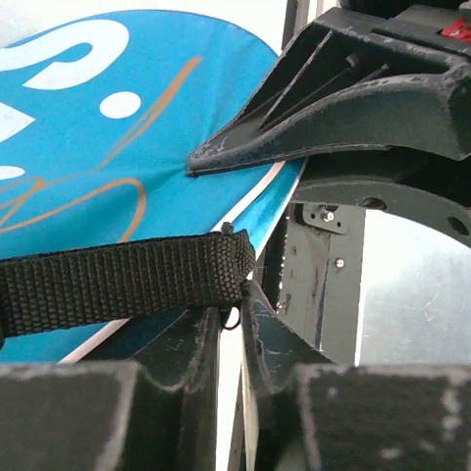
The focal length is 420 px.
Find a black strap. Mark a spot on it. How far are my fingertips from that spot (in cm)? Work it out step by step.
Where the fingertips would meet: at (231, 287), depth ≈ 14.9 cm
Black strap: at (61, 289), depth ≈ 10.8 cm
Ahead = object depth - fingertip depth = 10.8 - 14.9 = -4.1 cm
Right of the fingertips ≈ -4.3 cm
Down from the fingertips ≈ -0.4 cm
Straight-line distance = sqrt(ahead^2 + right^2 + down^2) = sqrt((-4.1)^2 + (-4.3)^2 + (-0.4)^2) = 6.0 cm
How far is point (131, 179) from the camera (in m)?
0.17
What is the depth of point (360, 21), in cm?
14.0
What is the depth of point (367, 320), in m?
0.48
